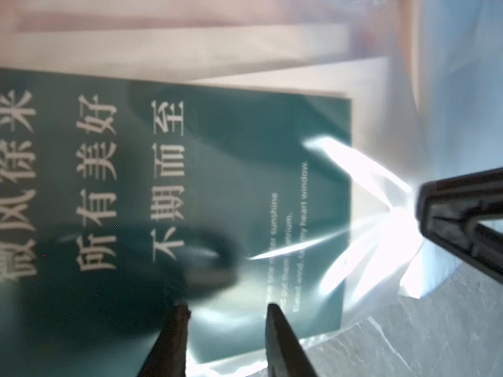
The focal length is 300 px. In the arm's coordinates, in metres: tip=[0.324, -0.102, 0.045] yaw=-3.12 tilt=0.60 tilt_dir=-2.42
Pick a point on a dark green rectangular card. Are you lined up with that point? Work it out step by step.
Dark green rectangular card: pixel (89, 190)
Spot straight below the gripper: (209, 295)
Error right in the picture: about -0.037 m
Error up in the picture: about 0.040 m
Picture right, in the arm's axes = (cos(yaw), sin(yaw)) = (cos(-3.12), sin(-3.12)) = (-1.000, -0.022)
Picture up, in the arm's axes = (-sin(yaw), cos(yaw)) = (0.022, -1.000)
Move = error right * picture right + error up * picture up = -0.037 * (-1.000, -0.022) + 0.040 * (0.022, -1.000) = (0.038, -0.039) m
Target = tip + move = (0.324, -0.102) + (0.038, -0.039) = (0.362, -0.141) m
Distance to move = sqrt(0.038^2 + (-0.039)^2) = 0.054 m
Lined up (within 0.02 m)? 0.054 >= 0.02, so no
